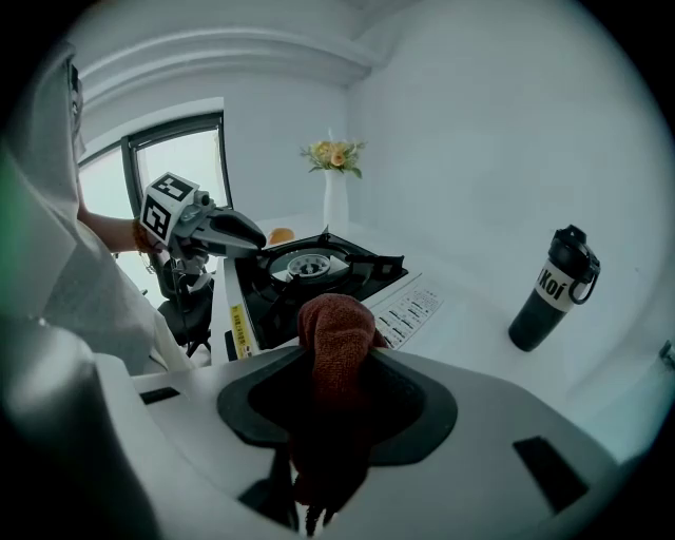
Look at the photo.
### Of the spot at <358, 252> and the rust-red cloth at <335, 335>, which sits deeper in the scene?
a. the rust-red cloth at <335, 335>
b. the spot at <358, 252>
b. the spot at <358, 252>

### If you stretched a string from the rust-red cloth at <335, 335> straight to the spot at <437, 253>, how long would it be?
a. 38 inches
b. 10 inches
c. 19 inches
d. 77 inches
a. 38 inches

### Camera-to-spot at <434, 176> range?
a. 43 inches
b. 13 inches
c. 19 inches
d. 29 inches
d. 29 inches

### Is the spot at <437, 253> farther from the camera than the spot at <309, 263>, or is it the other way around?
a. the spot at <437, 253>
b. the spot at <309, 263>
a. the spot at <437, 253>

### Pick the nearer of the spot at <281, 179> and the spot at <367, 245>.
a. the spot at <367, 245>
b. the spot at <281, 179>
a. the spot at <367, 245>

### I want to know how far the spot at <366, 206> is from the camera.
a. 212 inches
b. 81 inches
c. 51 inches
d. 131 inches
c. 51 inches

### Can you measure the spot at <309, 263> to the spot at <434, 176>?
a. 36 inches
b. 11 inches
c. 20 inches
d. 63 inches
a. 36 inches

### Any idea how far the spot at <281, 179> is from the spot at <367, 245>?
a. 12 inches
b. 42 inches
c. 7 inches
d. 23 inches
b. 42 inches

